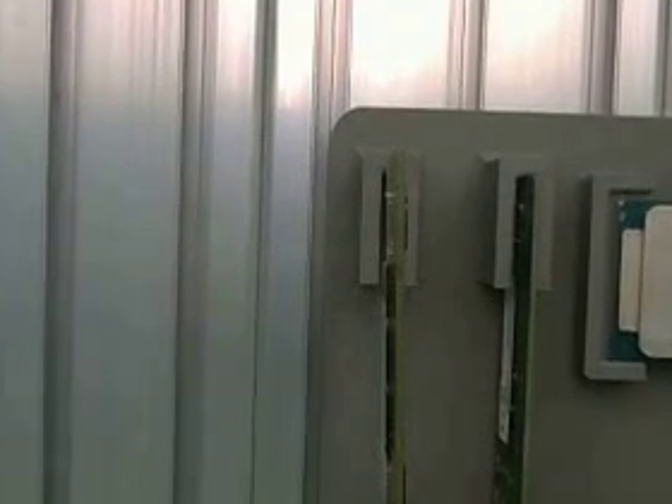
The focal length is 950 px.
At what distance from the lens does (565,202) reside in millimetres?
273

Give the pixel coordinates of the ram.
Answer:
[397,390]

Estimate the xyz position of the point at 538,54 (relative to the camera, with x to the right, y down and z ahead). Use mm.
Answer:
(60, -59, 281)

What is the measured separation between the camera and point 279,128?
11.13 inches

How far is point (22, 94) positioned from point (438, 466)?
0.544ft

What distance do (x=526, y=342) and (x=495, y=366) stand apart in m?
0.025

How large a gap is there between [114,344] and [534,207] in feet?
0.429

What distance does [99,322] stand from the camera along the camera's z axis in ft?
0.937

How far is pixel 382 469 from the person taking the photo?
0.275 m

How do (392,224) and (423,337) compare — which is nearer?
(392,224)

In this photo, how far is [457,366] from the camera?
0.903ft

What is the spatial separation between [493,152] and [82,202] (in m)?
0.123

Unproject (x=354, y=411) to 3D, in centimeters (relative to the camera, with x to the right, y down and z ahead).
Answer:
(0.5, 4.7, 27.7)

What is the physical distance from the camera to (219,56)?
0.283m

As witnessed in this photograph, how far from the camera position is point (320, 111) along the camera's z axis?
283 millimetres

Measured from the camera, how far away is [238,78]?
283mm
